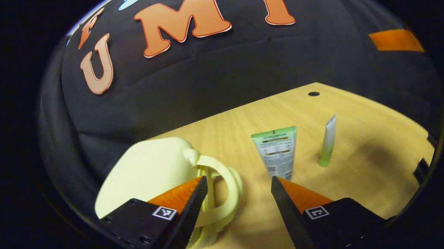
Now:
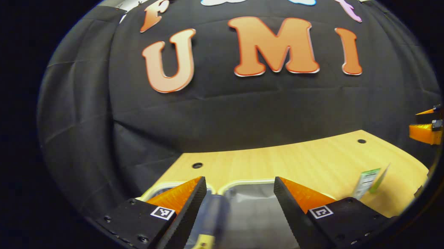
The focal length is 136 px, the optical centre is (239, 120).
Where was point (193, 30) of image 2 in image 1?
[108, 34]
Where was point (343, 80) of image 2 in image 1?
[269, 32]
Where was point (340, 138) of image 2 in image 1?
[287, 94]
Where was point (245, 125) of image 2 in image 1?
[171, 102]
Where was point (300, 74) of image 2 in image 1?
[210, 36]
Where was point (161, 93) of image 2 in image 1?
[99, 95]
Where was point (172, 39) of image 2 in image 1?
[95, 47]
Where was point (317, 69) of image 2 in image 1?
[229, 27]
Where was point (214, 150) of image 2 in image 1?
[157, 134]
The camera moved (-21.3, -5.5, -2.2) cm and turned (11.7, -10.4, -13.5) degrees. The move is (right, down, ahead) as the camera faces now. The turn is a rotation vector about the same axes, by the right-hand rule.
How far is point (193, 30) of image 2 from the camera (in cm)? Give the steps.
In image 1: (108, 34)
Lens distortion: too large to triangulate
Estimated depth ≈ 45.1 cm
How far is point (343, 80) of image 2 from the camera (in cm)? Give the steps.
In image 1: (269, 32)
Lens distortion: too large to triangulate
Estimated depth ≈ 49.5 cm
